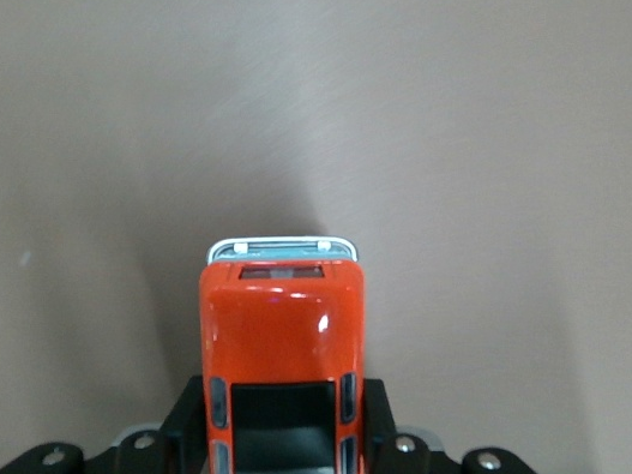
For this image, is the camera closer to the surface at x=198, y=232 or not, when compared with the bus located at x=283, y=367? no
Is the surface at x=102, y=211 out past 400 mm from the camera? no
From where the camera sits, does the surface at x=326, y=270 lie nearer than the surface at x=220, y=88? yes
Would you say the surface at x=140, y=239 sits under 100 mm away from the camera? no
